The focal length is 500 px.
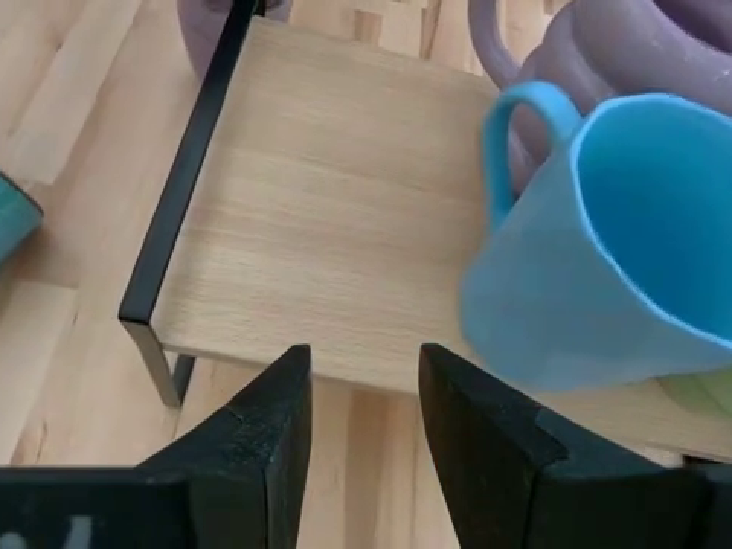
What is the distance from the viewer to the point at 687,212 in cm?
19.7

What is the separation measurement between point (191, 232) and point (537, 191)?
142 millimetres

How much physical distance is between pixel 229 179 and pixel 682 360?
7.46 inches

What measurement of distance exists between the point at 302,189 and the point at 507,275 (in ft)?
0.347

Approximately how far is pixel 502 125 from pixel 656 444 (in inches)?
6.36

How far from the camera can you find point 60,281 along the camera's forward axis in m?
0.330

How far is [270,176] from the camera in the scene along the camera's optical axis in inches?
9.36

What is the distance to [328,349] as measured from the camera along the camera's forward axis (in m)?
0.211

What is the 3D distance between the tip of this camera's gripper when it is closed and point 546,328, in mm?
92

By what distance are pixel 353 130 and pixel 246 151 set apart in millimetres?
59

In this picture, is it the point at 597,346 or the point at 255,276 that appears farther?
the point at 255,276

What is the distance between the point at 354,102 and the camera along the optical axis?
0.270 m

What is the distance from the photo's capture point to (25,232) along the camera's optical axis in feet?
0.994

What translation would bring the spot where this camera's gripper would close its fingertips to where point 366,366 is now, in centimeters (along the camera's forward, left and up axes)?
(10.4, 0.1, -2.1)

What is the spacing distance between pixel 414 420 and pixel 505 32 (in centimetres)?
43.9

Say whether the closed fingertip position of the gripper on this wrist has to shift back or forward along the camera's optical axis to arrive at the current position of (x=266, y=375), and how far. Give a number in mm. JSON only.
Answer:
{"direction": "back", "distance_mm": 24}

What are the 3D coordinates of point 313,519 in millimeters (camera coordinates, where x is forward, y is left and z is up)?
(312, 34, -156)

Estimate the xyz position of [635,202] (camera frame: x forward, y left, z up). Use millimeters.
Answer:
(206, -107, 29)

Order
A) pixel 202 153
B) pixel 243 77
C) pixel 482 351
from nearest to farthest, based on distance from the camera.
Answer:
pixel 202 153 → pixel 482 351 → pixel 243 77

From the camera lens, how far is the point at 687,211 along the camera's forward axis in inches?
7.75

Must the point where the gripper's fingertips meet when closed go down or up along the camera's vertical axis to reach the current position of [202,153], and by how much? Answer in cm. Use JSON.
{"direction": "up", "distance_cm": 6.9}

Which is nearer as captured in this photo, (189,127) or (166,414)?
(189,127)

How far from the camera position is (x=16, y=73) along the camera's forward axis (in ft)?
1.273

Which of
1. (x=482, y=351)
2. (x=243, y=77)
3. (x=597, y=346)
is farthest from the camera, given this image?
(x=243, y=77)

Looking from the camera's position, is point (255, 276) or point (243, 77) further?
point (243, 77)

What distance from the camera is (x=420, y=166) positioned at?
0.866 feet

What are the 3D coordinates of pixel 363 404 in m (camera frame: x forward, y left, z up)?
(0.351, 0.002, -0.092)
